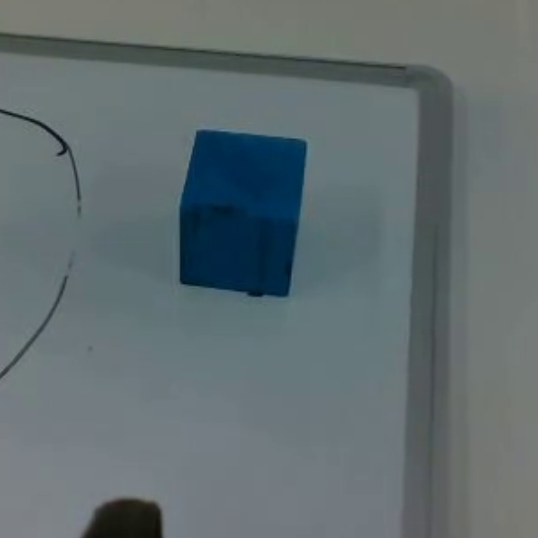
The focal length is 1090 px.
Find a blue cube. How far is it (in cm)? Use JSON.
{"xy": [245, 213], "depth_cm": 45.2}
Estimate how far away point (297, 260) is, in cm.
50.3
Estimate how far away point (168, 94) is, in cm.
58.0
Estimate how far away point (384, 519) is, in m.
0.416
